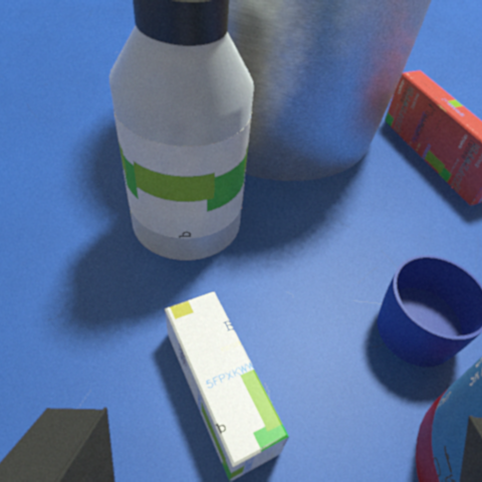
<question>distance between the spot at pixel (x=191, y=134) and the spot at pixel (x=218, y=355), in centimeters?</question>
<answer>7.6</answer>
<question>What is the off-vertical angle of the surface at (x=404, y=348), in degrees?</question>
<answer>6</answer>
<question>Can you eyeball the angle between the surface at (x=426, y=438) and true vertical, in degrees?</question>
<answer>0</answer>
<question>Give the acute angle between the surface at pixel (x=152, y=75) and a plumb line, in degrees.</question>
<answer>30</answer>
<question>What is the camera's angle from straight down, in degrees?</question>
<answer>41</answer>
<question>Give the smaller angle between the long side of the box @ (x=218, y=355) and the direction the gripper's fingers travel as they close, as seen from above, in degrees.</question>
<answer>60</answer>
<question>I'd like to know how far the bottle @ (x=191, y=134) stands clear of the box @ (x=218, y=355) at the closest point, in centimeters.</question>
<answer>3.1</answer>
